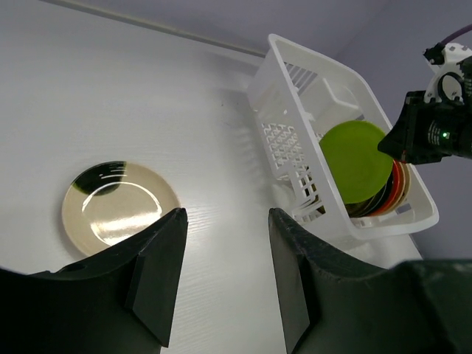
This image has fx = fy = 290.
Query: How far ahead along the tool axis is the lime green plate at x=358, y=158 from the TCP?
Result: Something like 267 mm.
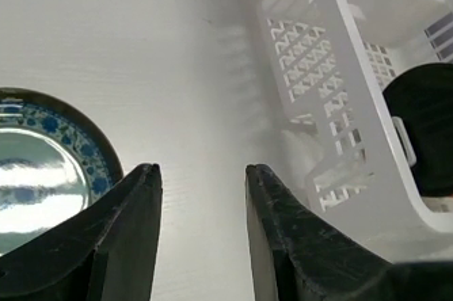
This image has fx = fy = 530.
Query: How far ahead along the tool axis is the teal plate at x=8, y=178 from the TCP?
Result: Something like 122 mm.
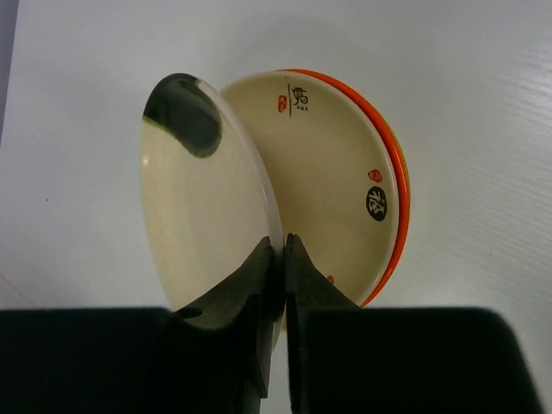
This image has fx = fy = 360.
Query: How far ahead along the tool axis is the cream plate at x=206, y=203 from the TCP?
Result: Something like 43 mm.
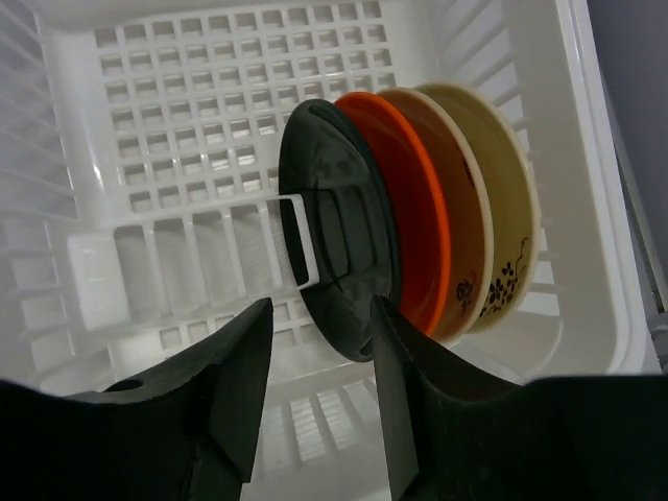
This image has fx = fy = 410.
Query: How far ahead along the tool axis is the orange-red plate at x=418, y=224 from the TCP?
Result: Something like 46 mm.
